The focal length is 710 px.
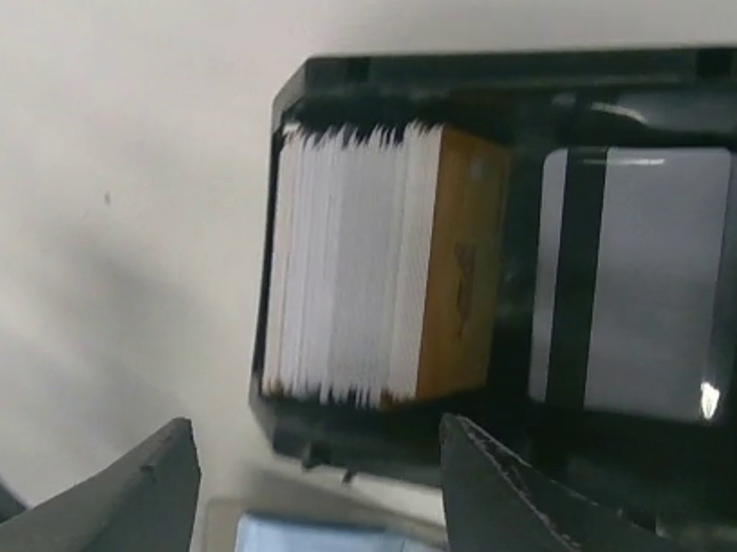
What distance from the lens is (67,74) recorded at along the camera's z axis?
35.2 cm

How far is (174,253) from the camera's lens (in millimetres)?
325

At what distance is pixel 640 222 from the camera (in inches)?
9.68

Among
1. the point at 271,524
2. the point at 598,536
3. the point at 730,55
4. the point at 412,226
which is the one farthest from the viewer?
the point at 271,524

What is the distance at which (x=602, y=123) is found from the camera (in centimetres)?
22.1

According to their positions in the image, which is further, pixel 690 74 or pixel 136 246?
pixel 136 246

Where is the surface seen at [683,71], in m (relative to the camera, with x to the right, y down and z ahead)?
(0.075, -0.048, 0.177)

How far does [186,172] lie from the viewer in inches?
12.70

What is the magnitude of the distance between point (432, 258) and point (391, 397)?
0.045m

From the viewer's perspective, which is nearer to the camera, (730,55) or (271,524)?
(730,55)

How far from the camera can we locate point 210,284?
317 millimetres

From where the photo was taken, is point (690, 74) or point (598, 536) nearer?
point (598, 536)

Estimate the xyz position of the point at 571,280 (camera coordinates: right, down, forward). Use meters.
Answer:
(0.071, 0.002, 0.254)

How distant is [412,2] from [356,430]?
0.167 metres

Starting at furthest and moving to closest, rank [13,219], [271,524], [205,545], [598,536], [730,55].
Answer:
[13,219], [205,545], [271,524], [730,55], [598,536]

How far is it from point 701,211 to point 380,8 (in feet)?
0.465

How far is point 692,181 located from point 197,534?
254mm

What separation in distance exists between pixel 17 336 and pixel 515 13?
0.291m

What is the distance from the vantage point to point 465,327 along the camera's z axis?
0.805 feet

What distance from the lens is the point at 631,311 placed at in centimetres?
24.6

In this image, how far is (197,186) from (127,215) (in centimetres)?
4.3

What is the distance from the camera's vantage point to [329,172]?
0.230m

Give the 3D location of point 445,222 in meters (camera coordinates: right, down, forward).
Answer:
(0.024, -0.016, 0.226)
